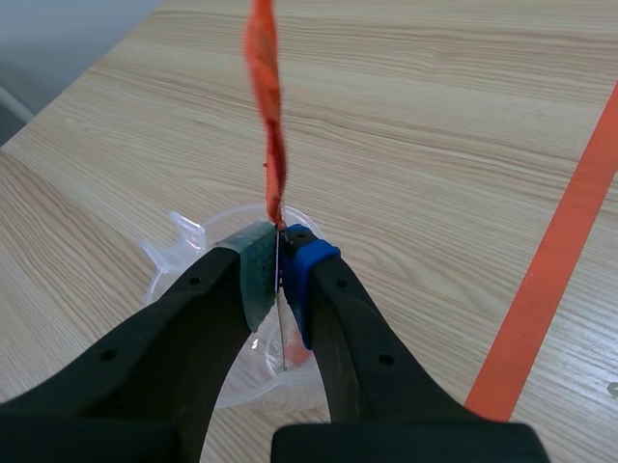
Question: In three-dimensional space, how far apart are point (7, 130) and point (388, 19)? Reply in plain English.
Answer: Straight line: 114.6 cm.

Question: From the camera's point of view, is point (256, 346) more than 10 cm away? (Y/N)
Answer: Y

Question: So how much further back is point (474, 351) than point (576, 427), then? Reply in plain English.
Answer: Approximately 3.0 cm.

Question: Need depth of point (380, 110) from the camera. Reply in plain English.
Answer: Maybe 32.2 cm.

Question: How far would I have to move to get from point (380, 110) to point (256, 346) in a straight line? Reply in plain English.
Answer: I get 21.6 cm.

Question: How far does point (7, 130) lie from the point of view of this shot? Reply in plain English.
Answer: Close to 104.4 cm.

Question: What's the distance to point (388, 19) from the camera position? Reply in plain English.
Answer: 39.0 cm or so.

